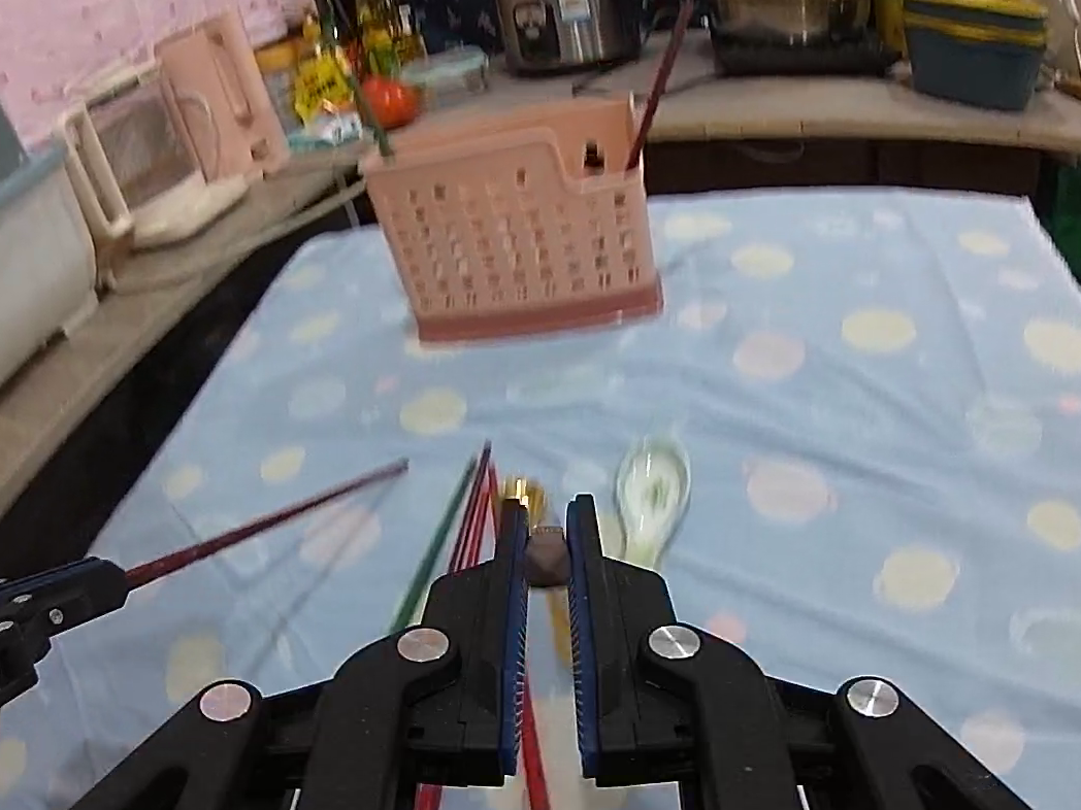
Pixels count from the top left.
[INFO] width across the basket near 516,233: 18 cm.
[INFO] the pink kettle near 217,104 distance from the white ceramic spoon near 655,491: 75 cm.
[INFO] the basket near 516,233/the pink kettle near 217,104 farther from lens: The pink kettle.
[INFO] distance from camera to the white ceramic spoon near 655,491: 31 cm.
